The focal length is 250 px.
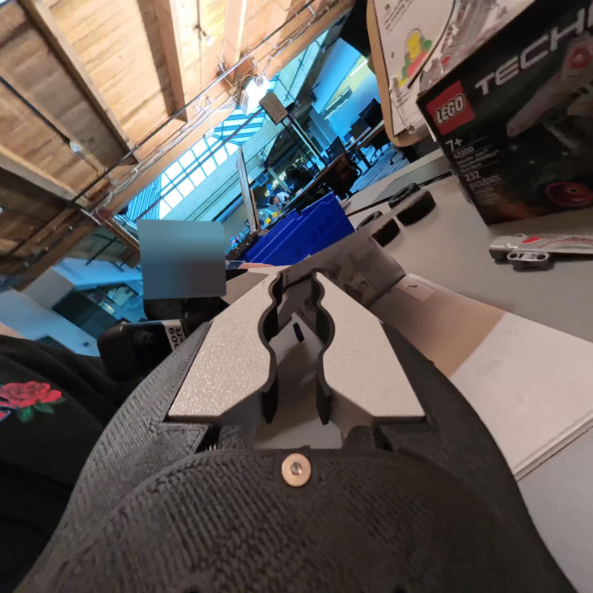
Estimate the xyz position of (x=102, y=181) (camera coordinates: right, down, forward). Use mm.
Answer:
(-3445, -2045, 4423)

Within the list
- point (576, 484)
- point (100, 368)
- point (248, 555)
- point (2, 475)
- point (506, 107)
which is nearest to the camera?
point (248, 555)

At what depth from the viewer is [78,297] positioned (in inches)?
185.06

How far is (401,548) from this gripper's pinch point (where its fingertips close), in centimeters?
12.6

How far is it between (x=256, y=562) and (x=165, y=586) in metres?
0.013

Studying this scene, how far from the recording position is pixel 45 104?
283.2 centimetres

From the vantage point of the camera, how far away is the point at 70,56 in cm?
233.8

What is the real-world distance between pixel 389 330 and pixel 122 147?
226.20 inches

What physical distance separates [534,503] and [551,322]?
99 mm

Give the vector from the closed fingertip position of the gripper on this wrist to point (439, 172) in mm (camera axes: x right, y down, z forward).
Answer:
(266, -217, 312)

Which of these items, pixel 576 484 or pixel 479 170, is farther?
pixel 479 170

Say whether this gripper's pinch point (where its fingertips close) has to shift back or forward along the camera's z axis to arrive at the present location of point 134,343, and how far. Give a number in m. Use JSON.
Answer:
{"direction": "forward", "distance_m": 0.041}

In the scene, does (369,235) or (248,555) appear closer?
(248,555)

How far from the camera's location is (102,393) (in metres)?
0.345

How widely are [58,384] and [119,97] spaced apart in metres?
4.823

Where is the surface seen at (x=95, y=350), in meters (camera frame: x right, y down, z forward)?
(-3.580, 0.962, 4.441)

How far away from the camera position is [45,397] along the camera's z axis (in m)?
0.287

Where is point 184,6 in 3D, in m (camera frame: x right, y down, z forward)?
(-1.438, -3.732, 3.203)

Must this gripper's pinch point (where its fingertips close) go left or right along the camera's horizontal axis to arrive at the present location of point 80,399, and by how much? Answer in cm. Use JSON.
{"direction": "left", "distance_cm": 27.9}

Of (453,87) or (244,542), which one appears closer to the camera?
(244,542)

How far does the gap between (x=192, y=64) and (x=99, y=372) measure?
554.1 cm

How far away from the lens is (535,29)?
141 mm

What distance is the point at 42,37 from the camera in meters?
2.327

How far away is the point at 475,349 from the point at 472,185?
0.159 m

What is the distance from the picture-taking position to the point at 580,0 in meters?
0.125

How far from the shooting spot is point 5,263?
3.898 metres

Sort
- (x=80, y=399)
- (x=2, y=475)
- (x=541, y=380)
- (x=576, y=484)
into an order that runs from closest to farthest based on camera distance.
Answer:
(x=576, y=484)
(x=541, y=380)
(x=2, y=475)
(x=80, y=399)
